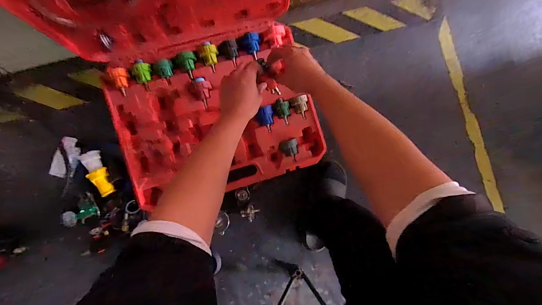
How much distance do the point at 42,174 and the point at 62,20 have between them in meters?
0.520

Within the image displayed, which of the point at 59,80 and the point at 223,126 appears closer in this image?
the point at 223,126

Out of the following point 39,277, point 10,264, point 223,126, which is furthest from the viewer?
point 39,277

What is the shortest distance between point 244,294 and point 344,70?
2.653 feet

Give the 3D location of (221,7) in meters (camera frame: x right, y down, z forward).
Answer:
(-0.133, -0.388, 0.614)

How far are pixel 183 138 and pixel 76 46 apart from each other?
1.102ft

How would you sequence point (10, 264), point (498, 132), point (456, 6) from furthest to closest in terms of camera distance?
point (498, 132), point (456, 6), point (10, 264)

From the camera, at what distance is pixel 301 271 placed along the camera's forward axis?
2.368 ft

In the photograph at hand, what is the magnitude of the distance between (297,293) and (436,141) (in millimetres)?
744

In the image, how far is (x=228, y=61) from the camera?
689 mm

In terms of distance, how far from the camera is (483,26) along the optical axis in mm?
869

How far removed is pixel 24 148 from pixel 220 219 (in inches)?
24.70

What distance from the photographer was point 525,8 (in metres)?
0.852

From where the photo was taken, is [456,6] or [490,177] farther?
[456,6]

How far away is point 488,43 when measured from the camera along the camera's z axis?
2.876 ft

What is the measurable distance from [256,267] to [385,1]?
100.0cm

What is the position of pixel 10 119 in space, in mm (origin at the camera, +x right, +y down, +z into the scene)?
(-739, -93, 652)

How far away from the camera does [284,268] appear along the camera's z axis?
0.728m

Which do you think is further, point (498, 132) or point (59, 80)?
point (498, 132)

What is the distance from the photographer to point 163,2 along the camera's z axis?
0.548 meters

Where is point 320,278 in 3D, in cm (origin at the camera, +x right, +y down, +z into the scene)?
(15.8, 40.0, 72.9)

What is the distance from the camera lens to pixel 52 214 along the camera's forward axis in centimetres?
76.0

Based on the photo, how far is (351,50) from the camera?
781 mm
